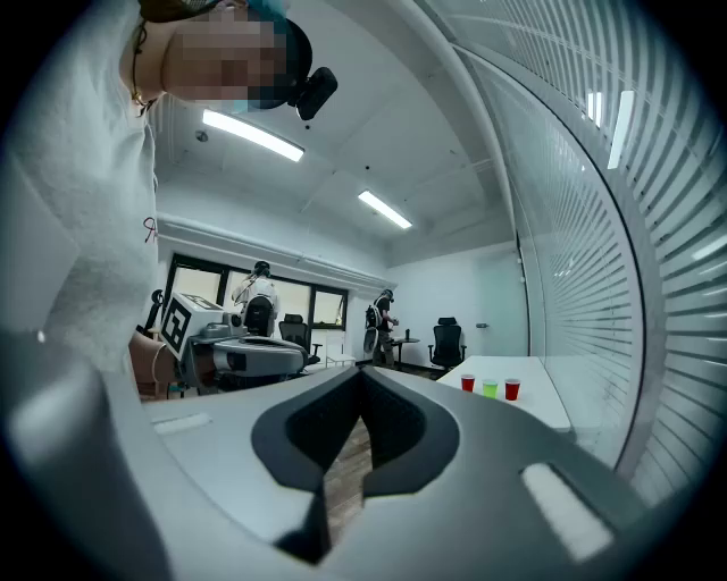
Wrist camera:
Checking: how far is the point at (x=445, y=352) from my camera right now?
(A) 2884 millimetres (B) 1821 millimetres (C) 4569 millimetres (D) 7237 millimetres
A
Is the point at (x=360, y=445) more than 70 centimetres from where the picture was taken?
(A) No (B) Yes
B
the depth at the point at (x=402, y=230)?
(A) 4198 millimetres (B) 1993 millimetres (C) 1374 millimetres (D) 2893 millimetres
A
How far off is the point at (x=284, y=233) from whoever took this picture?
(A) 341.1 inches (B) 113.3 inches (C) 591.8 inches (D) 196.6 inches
B
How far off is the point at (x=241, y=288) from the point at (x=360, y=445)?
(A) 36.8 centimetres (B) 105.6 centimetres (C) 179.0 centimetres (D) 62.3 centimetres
C
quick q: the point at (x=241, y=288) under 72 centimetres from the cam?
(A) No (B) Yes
A
